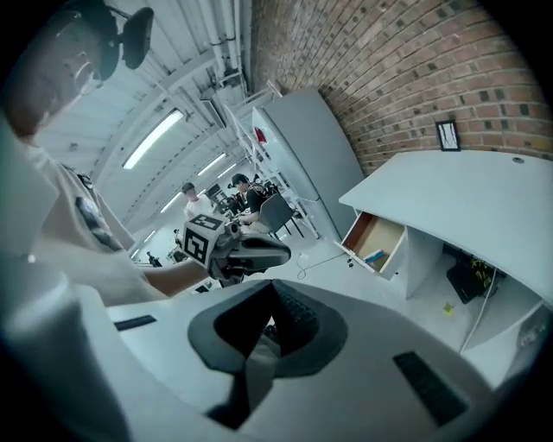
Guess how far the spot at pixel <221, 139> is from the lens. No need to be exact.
368 cm
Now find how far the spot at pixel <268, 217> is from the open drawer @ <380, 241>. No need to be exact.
120 cm
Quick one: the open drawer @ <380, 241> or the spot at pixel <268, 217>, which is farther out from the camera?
The spot at pixel <268, 217>
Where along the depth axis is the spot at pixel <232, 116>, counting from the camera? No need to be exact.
126 cm
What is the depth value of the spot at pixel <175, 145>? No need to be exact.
243 cm
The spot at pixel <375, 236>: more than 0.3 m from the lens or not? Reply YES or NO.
YES
